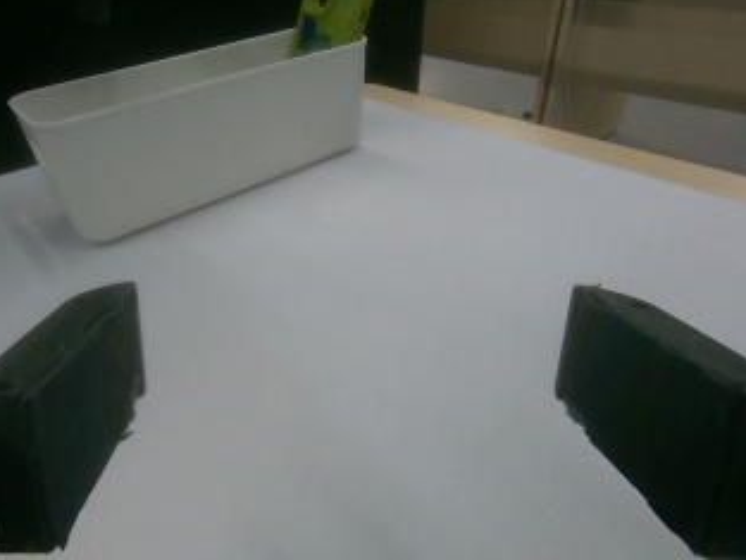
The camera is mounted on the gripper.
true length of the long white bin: 10 in
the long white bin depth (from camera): 14 in
